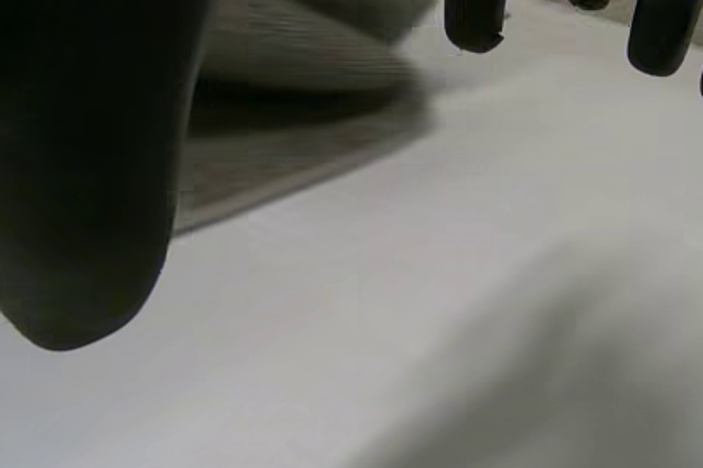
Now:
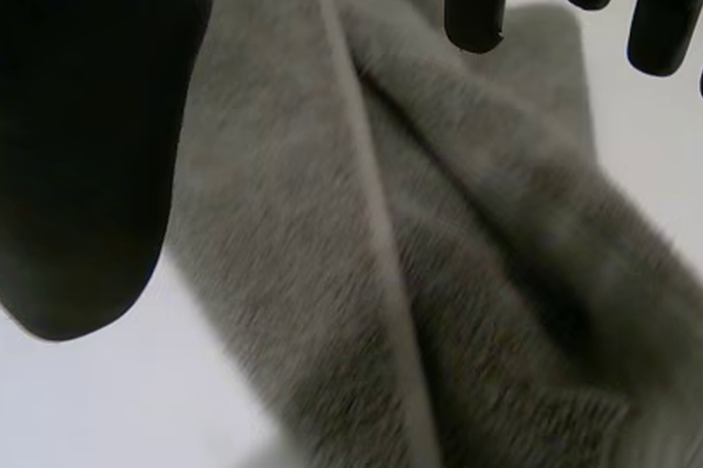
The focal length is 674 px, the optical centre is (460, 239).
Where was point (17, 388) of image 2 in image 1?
out of view
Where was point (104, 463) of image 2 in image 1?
out of view
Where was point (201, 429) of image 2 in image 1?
out of view
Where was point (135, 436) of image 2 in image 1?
out of view
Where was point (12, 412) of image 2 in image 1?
out of view
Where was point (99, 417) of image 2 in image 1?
out of view
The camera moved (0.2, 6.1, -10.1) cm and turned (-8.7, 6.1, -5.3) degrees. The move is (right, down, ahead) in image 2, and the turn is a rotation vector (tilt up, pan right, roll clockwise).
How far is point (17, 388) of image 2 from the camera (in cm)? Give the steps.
Match in image 1: out of view, so can't triangulate
Estimated depth ≈ 23.9 cm
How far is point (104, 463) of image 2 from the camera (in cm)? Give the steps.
Match in image 1: out of view, so can't triangulate
Estimated depth ≈ 22.9 cm
